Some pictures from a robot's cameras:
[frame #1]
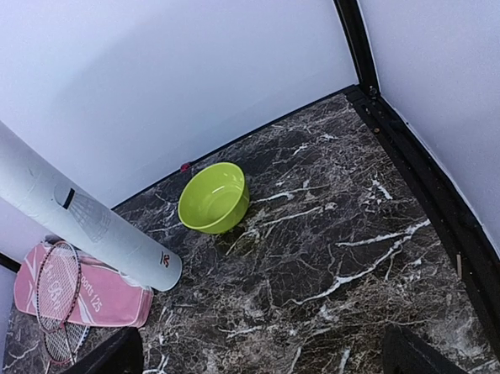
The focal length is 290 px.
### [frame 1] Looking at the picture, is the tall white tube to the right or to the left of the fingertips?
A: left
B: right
A

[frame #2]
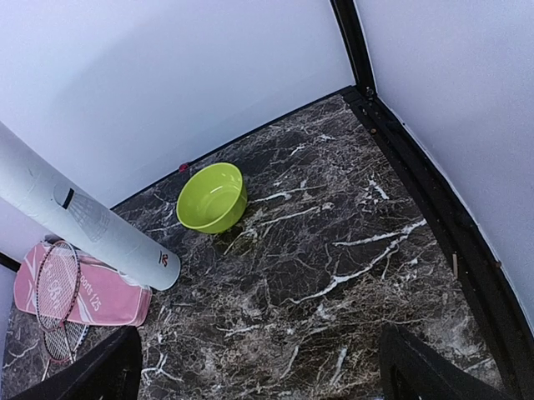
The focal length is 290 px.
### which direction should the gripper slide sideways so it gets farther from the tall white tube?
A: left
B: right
B

